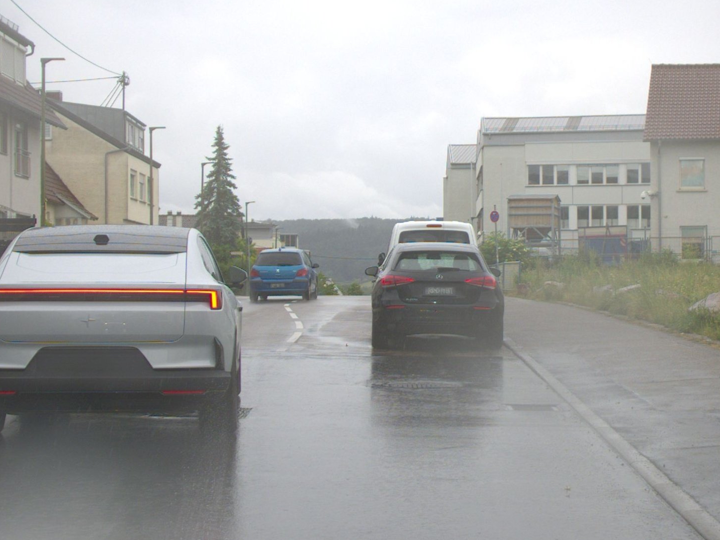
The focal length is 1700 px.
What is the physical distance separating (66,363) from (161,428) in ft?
2.49

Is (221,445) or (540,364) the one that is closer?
(221,445)

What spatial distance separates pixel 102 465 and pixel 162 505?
18.6 inches

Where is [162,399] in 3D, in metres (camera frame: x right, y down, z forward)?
(-1.30, 0.85, 11.30)

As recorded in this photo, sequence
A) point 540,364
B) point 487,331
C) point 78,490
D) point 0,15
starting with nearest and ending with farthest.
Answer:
point 78,490 → point 540,364 → point 487,331 → point 0,15

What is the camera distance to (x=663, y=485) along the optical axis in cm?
1025

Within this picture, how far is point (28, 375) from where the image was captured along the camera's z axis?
11.3 metres

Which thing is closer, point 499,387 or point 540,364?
point 540,364

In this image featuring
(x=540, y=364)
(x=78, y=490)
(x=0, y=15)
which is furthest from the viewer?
(x=0, y=15)

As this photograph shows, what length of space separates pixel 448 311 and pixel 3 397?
37.9 ft

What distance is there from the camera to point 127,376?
1128 centimetres

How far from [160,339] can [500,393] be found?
11528mm

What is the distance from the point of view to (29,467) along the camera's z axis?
37.5 feet

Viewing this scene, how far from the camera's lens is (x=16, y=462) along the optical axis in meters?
11.6

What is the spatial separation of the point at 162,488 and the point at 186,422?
699mm

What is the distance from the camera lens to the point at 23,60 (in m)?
56.9

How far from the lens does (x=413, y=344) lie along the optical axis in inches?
935

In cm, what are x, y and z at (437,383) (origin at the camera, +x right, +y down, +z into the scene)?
(103, 148, 2245)

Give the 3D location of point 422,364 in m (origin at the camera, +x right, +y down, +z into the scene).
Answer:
(0.82, 1.24, 22.49)

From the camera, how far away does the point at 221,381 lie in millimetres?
11503

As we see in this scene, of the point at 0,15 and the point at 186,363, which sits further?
the point at 0,15

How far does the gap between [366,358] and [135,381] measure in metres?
11.5

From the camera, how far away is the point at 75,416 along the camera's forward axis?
1129 centimetres
